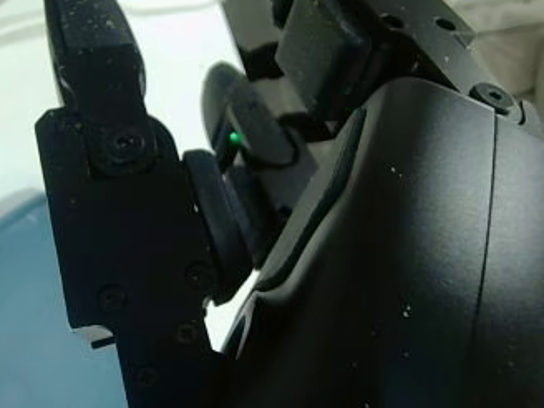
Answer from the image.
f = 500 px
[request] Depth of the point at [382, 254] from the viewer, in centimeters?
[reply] 6 cm.
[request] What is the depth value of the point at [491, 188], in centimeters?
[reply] 7 cm.
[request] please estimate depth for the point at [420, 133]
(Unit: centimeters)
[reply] 7 cm.
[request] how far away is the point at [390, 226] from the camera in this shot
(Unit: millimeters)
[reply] 65 mm.
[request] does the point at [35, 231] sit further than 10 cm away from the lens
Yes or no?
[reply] Yes.
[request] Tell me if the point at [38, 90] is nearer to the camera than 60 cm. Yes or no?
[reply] Yes.
